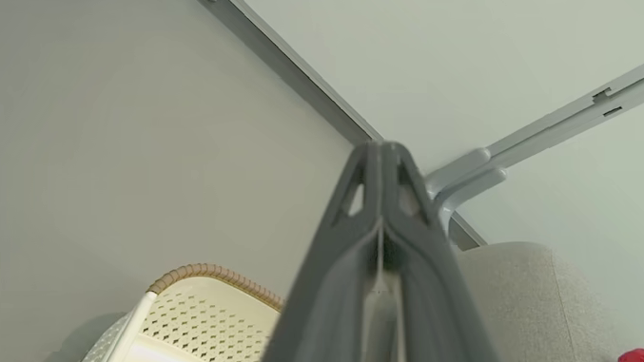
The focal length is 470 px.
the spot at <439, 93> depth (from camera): 87.0 centimeters
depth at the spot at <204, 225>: 67.5 centimeters
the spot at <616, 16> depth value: 70.1 centimeters
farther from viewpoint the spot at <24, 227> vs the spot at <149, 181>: the spot at <149, 181>
